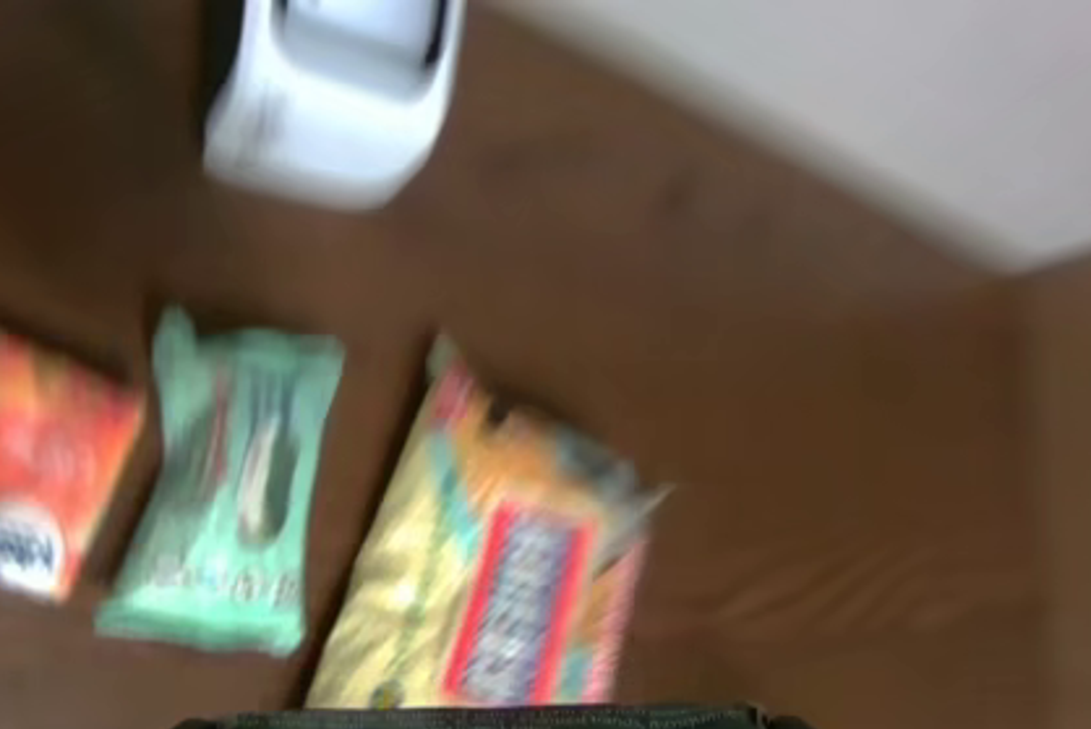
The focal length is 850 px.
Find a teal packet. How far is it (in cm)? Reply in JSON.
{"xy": [210, 591], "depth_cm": 30.0}
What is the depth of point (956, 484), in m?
0.740
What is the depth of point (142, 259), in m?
0.327
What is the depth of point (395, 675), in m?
0.337
